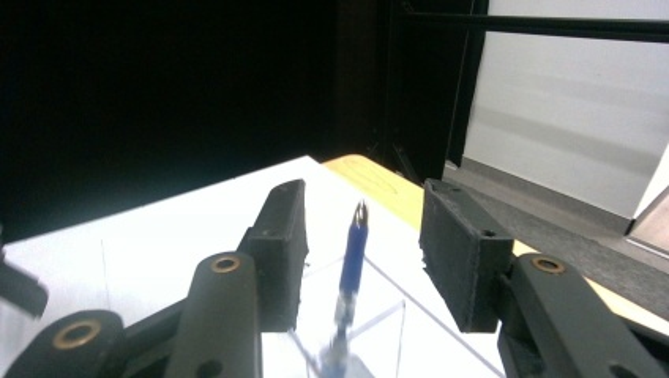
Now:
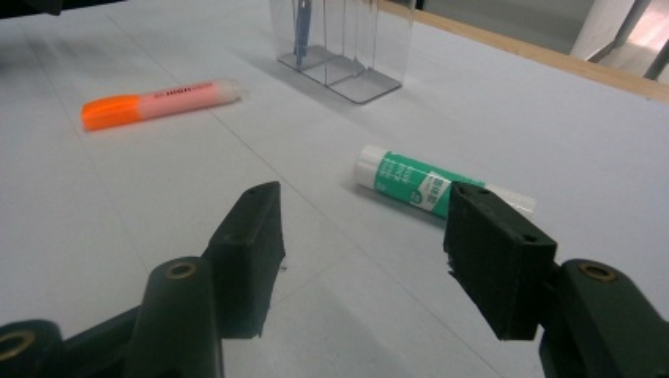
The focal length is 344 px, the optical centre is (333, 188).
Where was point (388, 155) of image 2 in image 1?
out of view
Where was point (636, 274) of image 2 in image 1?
out of view
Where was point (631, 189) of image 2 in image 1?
out of view
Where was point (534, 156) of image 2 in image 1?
out of view
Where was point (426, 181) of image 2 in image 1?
out of view
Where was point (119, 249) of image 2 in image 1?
out of view
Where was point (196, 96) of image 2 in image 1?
out of view
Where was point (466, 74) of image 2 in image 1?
out of view
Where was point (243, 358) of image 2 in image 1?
out of view
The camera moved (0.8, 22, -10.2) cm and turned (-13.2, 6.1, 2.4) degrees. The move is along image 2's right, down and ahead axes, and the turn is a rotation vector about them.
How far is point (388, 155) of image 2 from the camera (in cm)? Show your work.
Same point in image 1: out of view, so can't triangulate
Depth by eye: about 19.8 cm
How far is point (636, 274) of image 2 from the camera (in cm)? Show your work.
Same point in image 1: out of view, so can't triangulate
Depth by eye: about 17.1 cm
